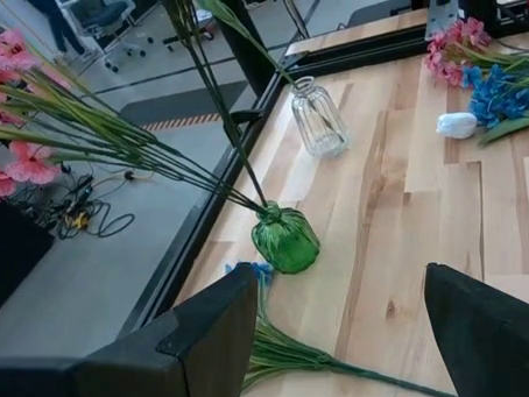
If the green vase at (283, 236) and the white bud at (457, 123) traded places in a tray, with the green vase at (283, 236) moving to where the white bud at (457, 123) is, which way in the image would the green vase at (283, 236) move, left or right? right
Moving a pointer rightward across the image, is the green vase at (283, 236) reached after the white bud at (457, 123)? no
